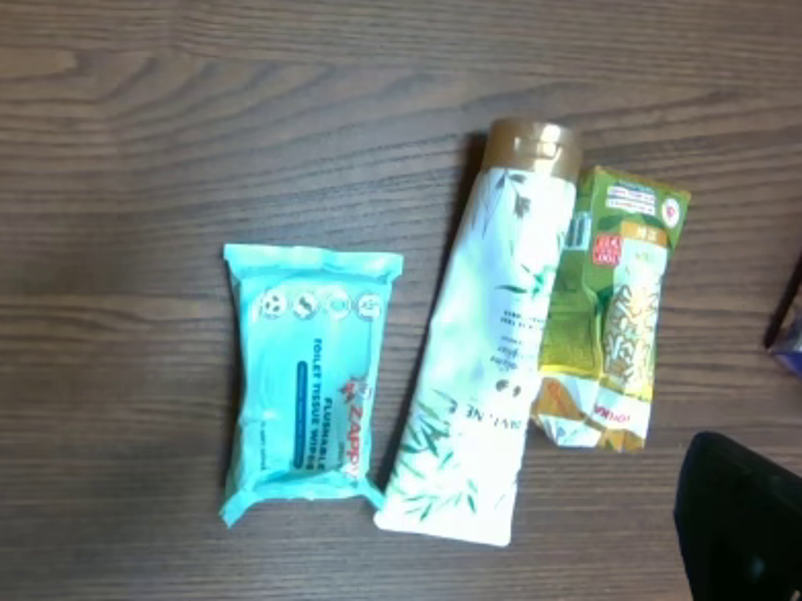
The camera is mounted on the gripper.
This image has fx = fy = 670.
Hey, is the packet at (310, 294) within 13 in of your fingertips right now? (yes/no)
yes
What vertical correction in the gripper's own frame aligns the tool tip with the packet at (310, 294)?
3.7 in down
